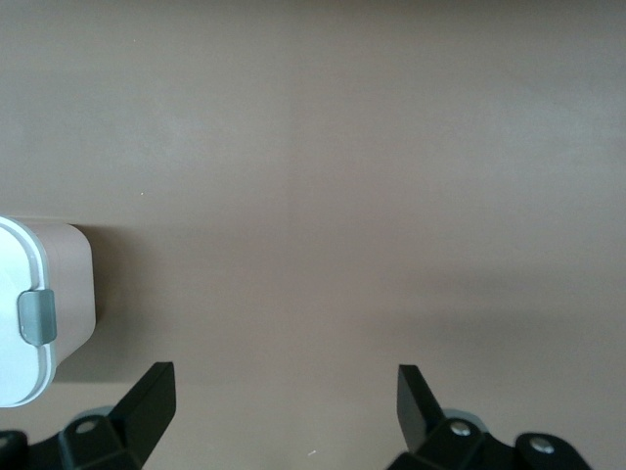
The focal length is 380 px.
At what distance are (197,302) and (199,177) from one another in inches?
7.56

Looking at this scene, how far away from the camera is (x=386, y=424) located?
24.09 inches

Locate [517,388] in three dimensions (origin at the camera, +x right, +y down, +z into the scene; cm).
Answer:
(32.3, 24.2, 59.9)

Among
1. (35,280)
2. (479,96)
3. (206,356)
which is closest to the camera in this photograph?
(35,280)

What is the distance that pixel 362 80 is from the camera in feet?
1.774

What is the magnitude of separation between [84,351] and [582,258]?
31.19 inches

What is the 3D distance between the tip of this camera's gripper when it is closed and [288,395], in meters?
0.486

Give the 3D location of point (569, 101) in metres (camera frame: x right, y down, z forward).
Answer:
(0.365, -0.194, 0.539)

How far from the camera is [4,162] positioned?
22.27 inches

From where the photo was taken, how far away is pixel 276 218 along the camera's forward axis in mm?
570

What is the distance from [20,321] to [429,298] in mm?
541

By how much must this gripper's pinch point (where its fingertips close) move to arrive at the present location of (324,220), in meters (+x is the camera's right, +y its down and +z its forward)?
(0.024, -0.083, 0.405)

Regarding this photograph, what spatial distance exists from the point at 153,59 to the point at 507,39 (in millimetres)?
506

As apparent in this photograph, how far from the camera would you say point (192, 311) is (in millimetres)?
592

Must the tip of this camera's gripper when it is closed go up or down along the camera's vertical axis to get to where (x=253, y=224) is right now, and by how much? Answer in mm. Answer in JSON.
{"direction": "up", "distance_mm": 78}

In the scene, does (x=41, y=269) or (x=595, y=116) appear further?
(x=595, y=116)

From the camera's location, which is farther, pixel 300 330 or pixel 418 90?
pixel 300 330

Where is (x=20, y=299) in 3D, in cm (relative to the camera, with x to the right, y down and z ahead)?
(-34.3, 7.3, 43.6)

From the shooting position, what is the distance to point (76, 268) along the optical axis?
0.526 meters

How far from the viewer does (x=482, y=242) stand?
0.569 metres

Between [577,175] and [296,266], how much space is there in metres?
0.437

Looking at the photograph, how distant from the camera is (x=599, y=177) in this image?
552mm

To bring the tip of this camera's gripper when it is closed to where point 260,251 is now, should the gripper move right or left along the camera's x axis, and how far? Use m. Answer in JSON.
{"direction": "left", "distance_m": 0.073}

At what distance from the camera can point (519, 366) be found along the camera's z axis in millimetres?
594

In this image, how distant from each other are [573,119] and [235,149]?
1.619ft

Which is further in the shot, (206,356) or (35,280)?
(206,356)

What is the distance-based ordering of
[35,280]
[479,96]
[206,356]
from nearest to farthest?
1. [35,280]
2. [479,96]
3. [206,356]
